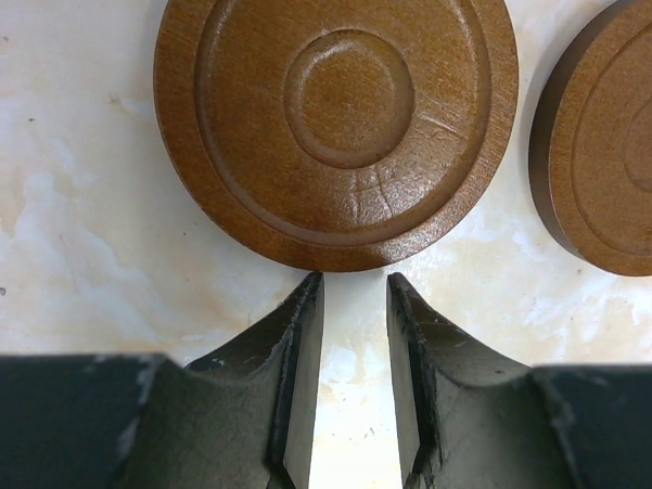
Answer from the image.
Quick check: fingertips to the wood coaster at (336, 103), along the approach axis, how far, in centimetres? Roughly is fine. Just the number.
3
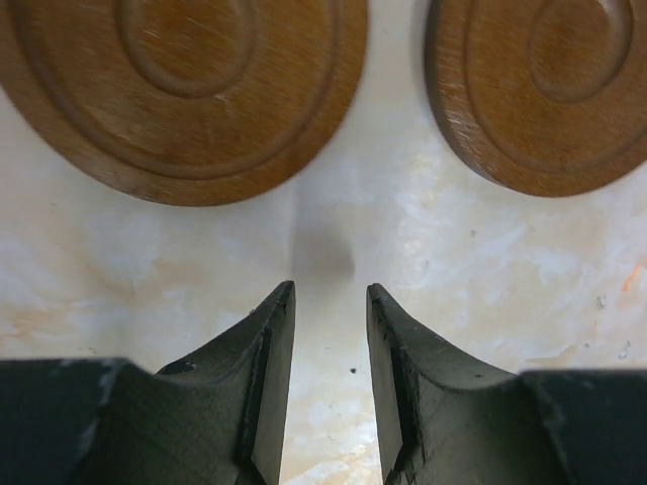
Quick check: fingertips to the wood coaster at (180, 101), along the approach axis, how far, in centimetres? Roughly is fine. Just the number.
3
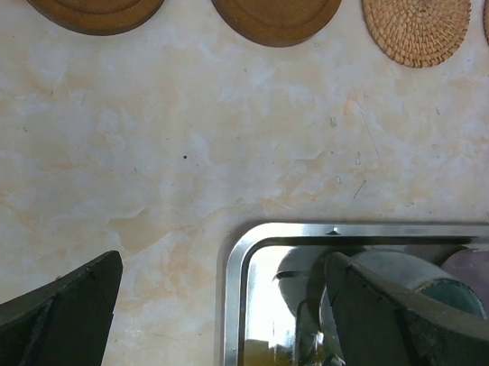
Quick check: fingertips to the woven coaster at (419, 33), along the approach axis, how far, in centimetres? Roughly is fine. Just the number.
23
